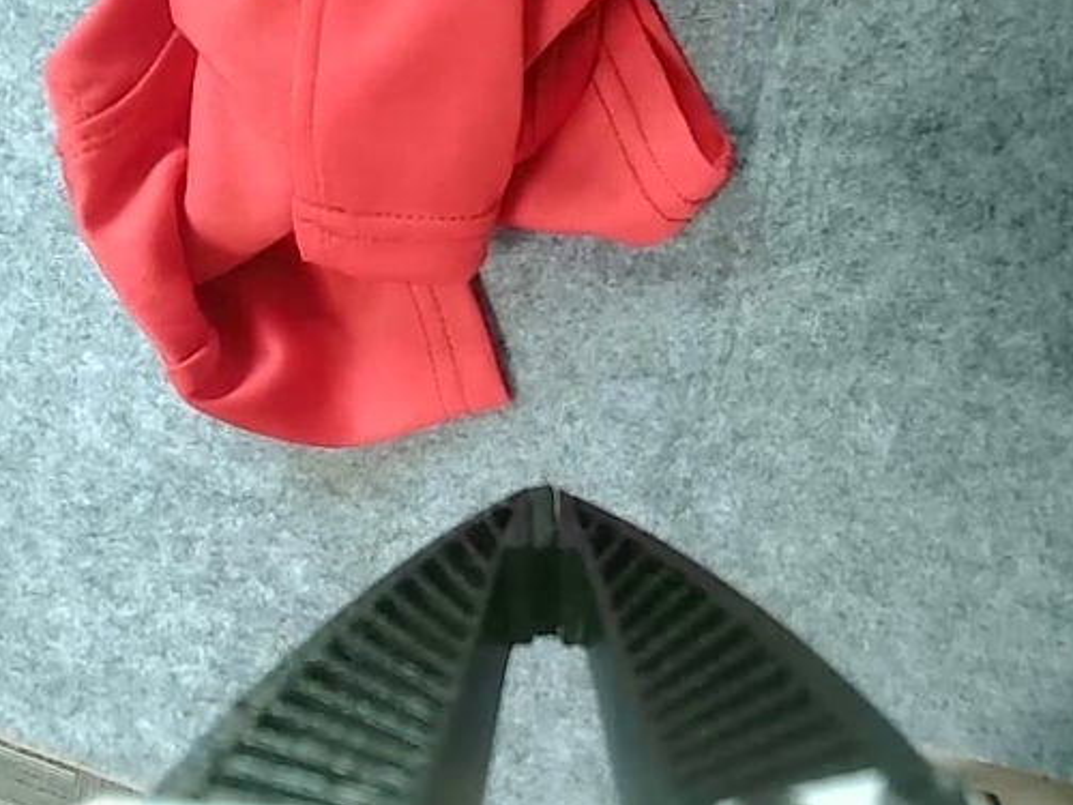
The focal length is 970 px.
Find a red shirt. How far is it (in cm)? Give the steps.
Location: (361, 93)
Endpoints: (54, 140), (730, 140)
Apparent size = 730 - 54 = 676 px
Physical size ≈ 15.7 cm
Depth = focal length * physical size / apparent size = 970 * 15.7 / 676 = 22.5 cm
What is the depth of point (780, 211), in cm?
24.7
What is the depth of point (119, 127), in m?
0.23
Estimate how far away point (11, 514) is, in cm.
30.0
